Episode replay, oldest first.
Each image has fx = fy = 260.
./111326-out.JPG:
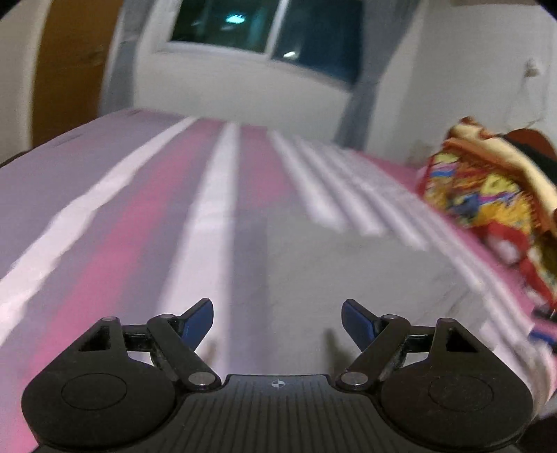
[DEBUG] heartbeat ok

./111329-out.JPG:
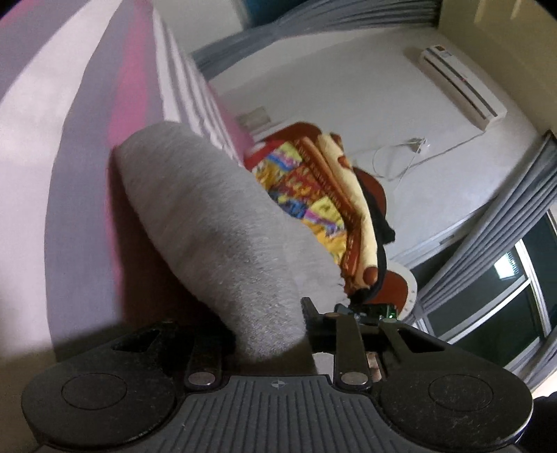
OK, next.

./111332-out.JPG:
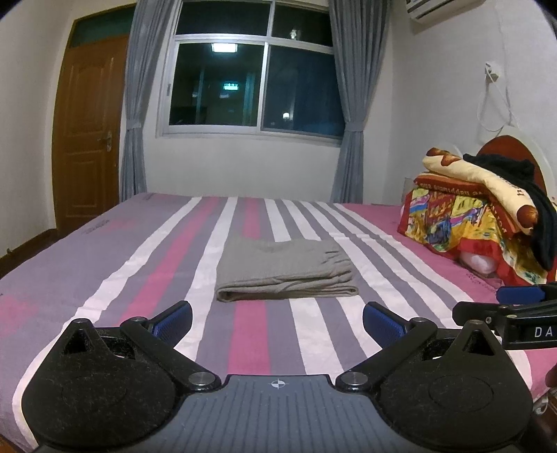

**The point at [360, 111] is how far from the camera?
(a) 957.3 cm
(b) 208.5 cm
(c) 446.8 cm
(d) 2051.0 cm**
b

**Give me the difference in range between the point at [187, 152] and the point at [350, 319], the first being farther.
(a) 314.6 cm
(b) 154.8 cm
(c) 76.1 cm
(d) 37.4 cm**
b

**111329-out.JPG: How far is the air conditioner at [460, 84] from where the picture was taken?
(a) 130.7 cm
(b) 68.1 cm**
a

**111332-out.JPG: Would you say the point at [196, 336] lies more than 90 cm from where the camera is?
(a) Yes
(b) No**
b

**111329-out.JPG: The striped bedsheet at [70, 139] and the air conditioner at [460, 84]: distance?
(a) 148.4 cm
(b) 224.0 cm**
b

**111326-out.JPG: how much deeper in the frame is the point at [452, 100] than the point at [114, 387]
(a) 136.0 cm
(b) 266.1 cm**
a

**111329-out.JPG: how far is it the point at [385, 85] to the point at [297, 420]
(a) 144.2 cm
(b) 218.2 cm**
b

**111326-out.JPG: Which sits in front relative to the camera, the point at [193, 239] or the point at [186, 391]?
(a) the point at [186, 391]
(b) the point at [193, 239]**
a

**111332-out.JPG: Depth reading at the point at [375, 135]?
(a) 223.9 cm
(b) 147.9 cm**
a

